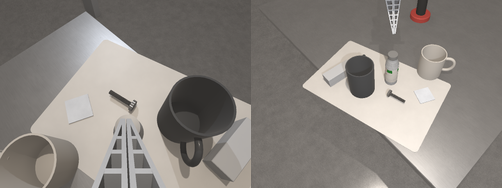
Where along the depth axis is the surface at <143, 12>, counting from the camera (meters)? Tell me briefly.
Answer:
Depth: 1.429 m.
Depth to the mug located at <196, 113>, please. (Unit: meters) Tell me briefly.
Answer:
Approximately 0.297 m.
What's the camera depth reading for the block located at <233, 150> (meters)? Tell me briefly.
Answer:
The depth is 0.240 m.
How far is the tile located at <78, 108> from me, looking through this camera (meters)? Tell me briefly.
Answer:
Maybe 0.314 m.
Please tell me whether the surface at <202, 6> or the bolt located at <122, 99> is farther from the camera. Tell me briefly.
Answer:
I'd go with the surface at <202, 6>.
